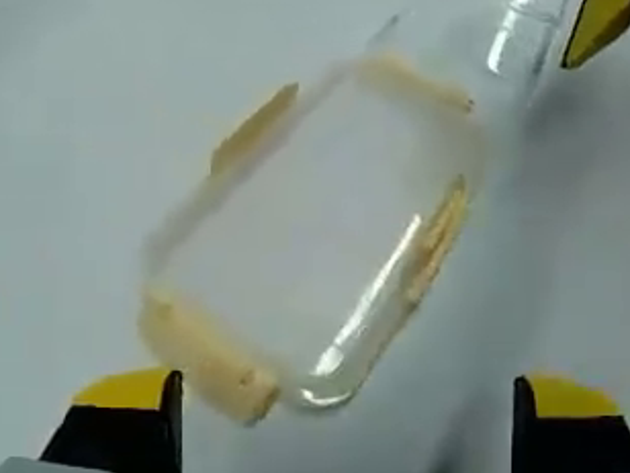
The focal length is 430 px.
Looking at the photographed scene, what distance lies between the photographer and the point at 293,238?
0.647ft

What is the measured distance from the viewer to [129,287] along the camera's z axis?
7.21 inches

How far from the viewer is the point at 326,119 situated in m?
0.232

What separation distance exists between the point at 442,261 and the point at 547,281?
5.6 cm

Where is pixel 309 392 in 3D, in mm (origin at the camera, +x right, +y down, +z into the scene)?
(-3, 62, 164)

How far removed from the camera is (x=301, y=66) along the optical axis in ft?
0.836

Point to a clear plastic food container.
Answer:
[318,228]

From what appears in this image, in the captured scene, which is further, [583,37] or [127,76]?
[127,76]

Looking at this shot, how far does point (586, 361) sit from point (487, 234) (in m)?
0.080

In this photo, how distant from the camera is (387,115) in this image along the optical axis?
235 millimetres

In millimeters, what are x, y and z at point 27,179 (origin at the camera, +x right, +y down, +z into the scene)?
(-167, -27, 209)

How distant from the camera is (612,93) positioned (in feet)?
0.852

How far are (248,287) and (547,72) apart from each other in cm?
25.2

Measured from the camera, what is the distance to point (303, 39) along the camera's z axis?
0.879 feet

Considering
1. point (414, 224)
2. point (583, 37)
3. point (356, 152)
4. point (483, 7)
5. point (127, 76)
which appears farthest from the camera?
point (483, 7)

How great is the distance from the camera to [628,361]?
6.52 inches

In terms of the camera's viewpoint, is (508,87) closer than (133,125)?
No

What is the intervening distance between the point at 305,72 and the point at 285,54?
0.91 inches
